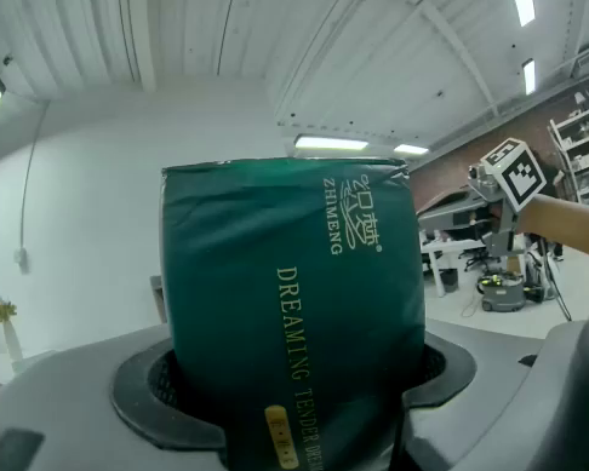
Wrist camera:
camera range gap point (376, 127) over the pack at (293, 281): 2.765 m
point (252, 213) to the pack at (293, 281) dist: 0.034 m
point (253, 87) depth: 1.362 m
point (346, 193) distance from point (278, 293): 0.055 m
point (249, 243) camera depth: 0.077 m
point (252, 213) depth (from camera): 0.077 m
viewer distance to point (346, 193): 0.082 m
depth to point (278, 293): 0.077 m
